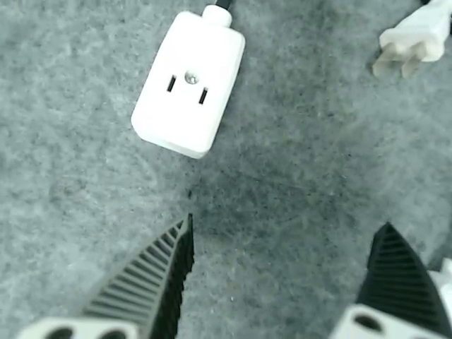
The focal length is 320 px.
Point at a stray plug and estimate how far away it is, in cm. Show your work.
Location: (413, 39)
Edges: (401, 21), (429, 61)
Size in pixels = √((429 - 401)² + (61 - 21)²) = 49 px
Real size ≈ 2.1 cm
Distance = focal length × real size / size in pixels = 320 × 2.1 / 49 = 13.7 cm
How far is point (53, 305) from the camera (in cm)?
13.2
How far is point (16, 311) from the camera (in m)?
0.130
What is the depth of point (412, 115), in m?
0.144
